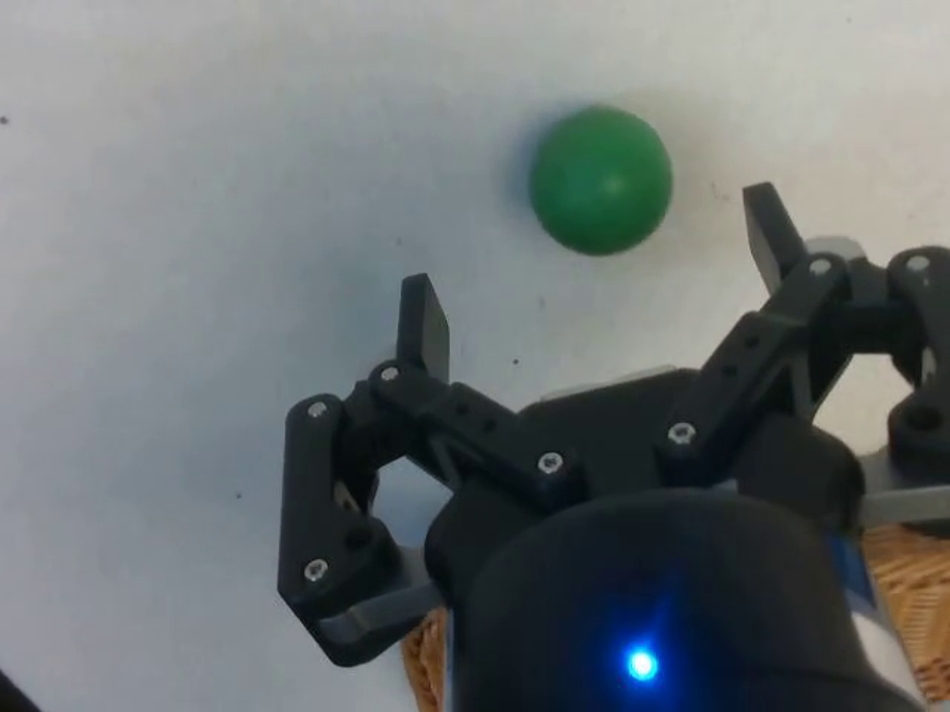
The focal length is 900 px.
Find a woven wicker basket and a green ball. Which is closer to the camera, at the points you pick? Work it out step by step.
Woven wicker basket: at (909, 562), depth ~ 32.9 cm
Green ball: at (601, 171), depth ~ 25.1 cm
Depths: 25.1 < 32.9
Closer to the camera: green ball
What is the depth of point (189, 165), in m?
0.294
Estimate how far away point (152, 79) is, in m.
0.275
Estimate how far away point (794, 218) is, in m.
0.304
